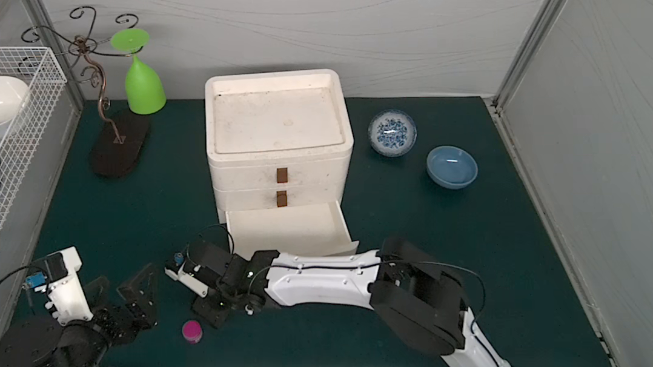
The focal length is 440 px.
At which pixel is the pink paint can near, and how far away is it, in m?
(192, 330), 0.819 m
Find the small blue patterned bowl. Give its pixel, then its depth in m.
(393, 133), 1.140 m
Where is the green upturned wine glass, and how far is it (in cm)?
(144, 93), 94.5 cm
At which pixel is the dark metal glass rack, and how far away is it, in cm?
(112, 154), 110.1 cm
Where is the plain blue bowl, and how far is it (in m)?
(454, 167), 1.076 m
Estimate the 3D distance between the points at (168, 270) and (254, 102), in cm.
36.3
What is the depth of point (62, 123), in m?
1.20
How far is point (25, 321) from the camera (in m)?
0.46
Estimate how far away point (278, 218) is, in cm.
99.0
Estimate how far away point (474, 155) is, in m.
1.07
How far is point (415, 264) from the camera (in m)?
0.54
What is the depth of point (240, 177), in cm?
84.1
